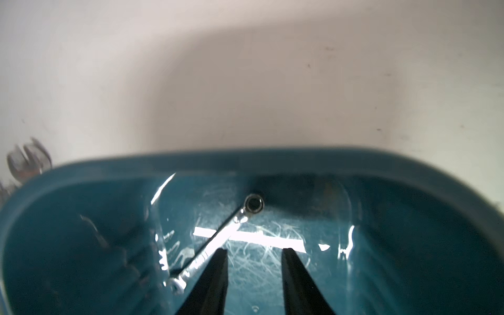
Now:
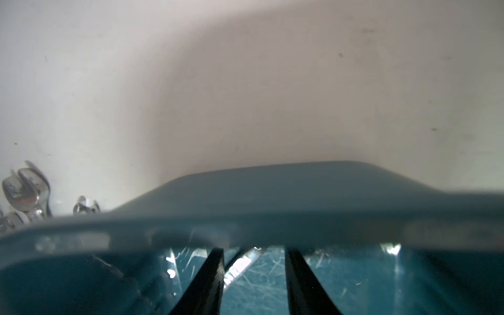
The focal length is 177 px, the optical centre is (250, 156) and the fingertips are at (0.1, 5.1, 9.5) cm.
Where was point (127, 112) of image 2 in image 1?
[129, 99]
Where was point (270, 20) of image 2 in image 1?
[254, 34]
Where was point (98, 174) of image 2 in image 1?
[97, 152]
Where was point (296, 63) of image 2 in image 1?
[273, 69]
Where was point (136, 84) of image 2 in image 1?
[139, 76]
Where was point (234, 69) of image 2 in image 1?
[223, 71]
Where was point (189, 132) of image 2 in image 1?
[182, 119]
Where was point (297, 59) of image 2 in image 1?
[274, 66]
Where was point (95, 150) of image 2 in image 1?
[98, 131]
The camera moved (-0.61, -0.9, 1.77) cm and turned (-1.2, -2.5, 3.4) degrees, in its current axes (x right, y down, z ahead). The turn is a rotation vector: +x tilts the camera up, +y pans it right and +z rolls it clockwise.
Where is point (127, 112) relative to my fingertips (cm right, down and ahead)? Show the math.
Same point in image 1: (129, 99)
Lens distortion: small
With the camera's turn undone = (129, 99) rotated by (1.2, 2.5, -3.4) degrees = (136, 103)
Shift in x = 136 - 127 = 9 px, too small to triangulate
Depth ≈ 9.4 cm
Right of the camera ≈ -6.6 cm
Down from the camera ≈ -2.2 cm
From the fingertips = (right, down, depth) - fingertips = (-6.6, -2.2, 9.4) - (0.1, 5.1, 9.5) = (-6.7, -7.3, -0.1) cm
Would the fingertips close on that exact spot? no
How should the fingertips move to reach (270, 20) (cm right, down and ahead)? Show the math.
Same point in image 1: (254, 34)
Lens distortion: small
With the camera's turn undone = (254, 34) rotated by (1.2, 2.5, -3.4) degrees = (254, 28)
Shift in x = 254 - 270 = -16 px
Pixels from centre = 254 - 250 = 4 px
Depth = (focal length · move right - pixels from centre · move ahead) / shift = (177 · (-0.61) - 4 · 1.77) / (-16) = (-107.97 - 7.08) / (-16) = -115.05 / (-16) = 7.2 cm
Right of the camera ≈ 0.8 cm
Down from the camera ≈ -5.2 cm
From the fingertips = (right, down, depth) - fingertips = (0.8, -5.2, 7.2) - (0.1, 5.1, 9.5) = (0.7, -10.3, -2.3) cm
Would the fingertips close on that exact spot? no
